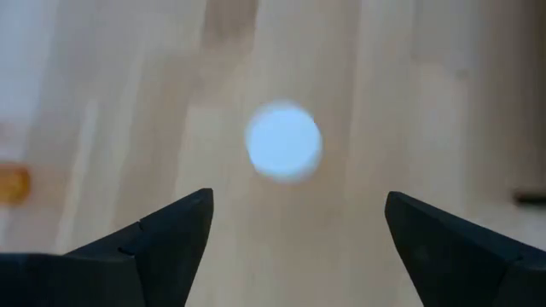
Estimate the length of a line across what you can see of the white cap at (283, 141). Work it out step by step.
Real span ≈ 4.5 cm
Endpoints: (248, 150), (320, 132)
Apparent span = √((320 − 248)² + (150 − 132)²) = 74 px
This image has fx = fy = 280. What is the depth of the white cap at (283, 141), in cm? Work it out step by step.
Distance = focal length × real span ÷ apparent span = 280 × 4.5 ÷ 74 = 17.0 cm
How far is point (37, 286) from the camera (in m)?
0.037
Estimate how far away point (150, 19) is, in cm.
25.6
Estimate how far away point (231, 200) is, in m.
0.228
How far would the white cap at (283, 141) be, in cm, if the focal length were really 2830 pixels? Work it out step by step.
Distance = focal length × real span ÷ apparent span = 2830 × 4.5 ÷ 74 = 172.1 cm
